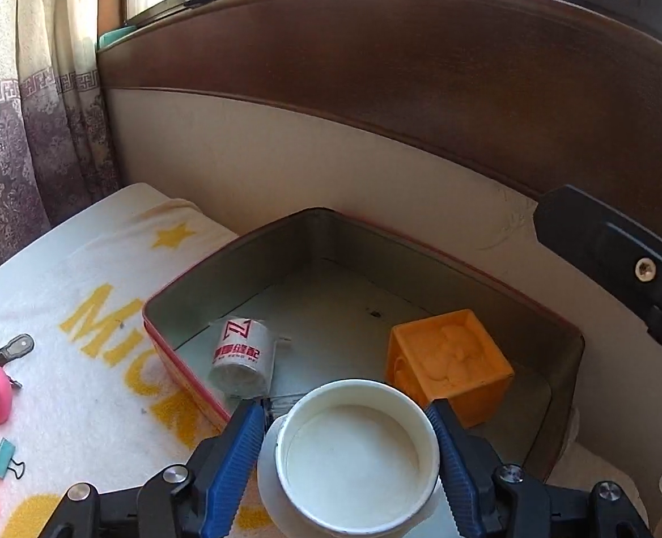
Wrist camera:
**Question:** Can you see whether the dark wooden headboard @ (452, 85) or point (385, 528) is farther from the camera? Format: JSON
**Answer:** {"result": "dark wooden headboard @ (452, 85)"}

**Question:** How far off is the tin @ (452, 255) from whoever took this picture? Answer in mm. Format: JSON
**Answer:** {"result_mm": 240}

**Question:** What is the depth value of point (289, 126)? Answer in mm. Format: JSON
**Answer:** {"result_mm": 297}

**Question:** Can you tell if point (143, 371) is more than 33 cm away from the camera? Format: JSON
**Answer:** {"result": false}

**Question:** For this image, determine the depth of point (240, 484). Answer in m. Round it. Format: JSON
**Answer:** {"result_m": 0.08}

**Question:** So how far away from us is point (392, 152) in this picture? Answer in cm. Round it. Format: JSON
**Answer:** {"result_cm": 24}

